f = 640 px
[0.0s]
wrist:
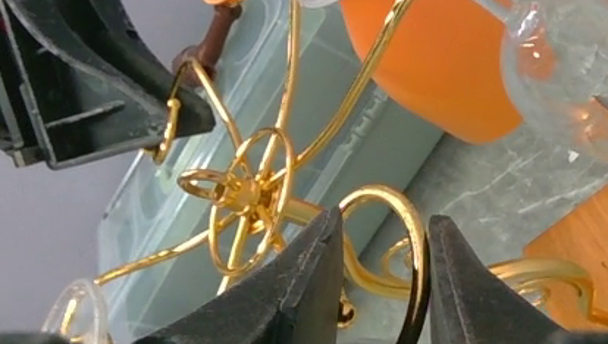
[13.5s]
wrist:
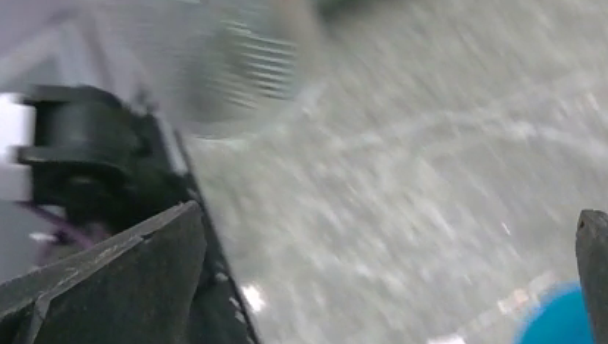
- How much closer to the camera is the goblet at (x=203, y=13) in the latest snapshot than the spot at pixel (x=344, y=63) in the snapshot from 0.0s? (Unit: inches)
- 14.8 in
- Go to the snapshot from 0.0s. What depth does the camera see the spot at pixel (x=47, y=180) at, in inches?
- approximately 30.3 in
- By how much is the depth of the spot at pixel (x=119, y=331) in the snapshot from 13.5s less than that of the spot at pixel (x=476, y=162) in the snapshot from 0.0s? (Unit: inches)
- 19.2 in
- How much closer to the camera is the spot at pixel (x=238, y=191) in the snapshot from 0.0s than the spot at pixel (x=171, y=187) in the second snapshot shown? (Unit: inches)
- 12.5 in
